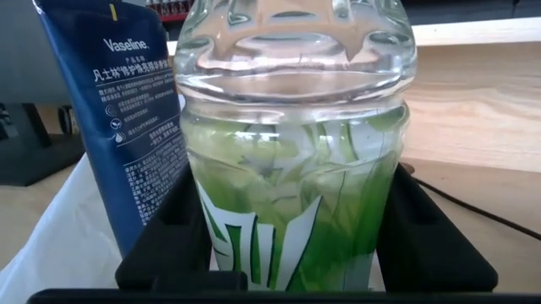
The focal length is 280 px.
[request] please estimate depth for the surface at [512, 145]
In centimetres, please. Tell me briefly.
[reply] The distance from the camera to the surface at [512, 145] is 33.7 centimetres.
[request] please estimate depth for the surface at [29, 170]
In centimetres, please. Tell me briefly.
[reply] The distance from the camera to the surface at [29, 170] is 43.0 centimetres.
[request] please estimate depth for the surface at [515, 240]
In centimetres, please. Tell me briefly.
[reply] The distance from the camera to the surface at [515, 240] is 23.3 centimetres.
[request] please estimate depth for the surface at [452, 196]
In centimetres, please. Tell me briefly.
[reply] The distance from the camera to the surface at [452, 196] is 30.3 centimetres.
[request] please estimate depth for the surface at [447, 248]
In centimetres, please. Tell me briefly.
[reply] The distance from the camera to the surface at [447, 248] is 7.0 centimetres.
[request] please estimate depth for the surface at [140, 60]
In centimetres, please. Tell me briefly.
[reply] The distance from the camera to the surface at [140, 60] is 15.3 centimetres.
